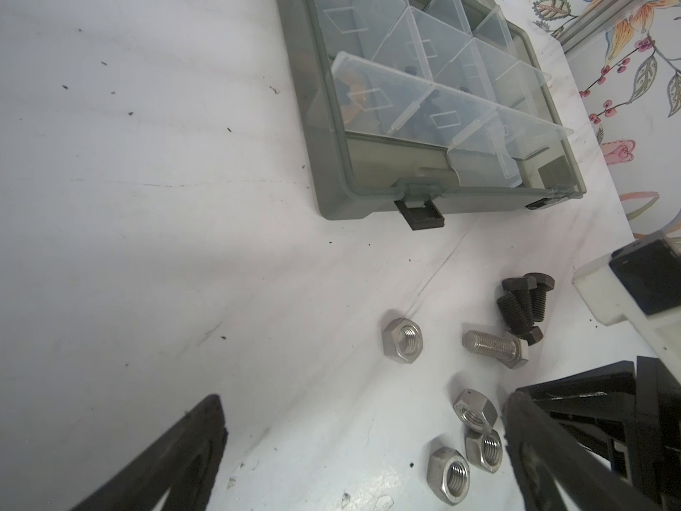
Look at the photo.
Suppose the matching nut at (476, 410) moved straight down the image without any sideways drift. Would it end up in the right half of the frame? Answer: yes
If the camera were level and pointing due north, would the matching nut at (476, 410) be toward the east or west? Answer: east
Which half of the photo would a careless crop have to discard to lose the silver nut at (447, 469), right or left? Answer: right
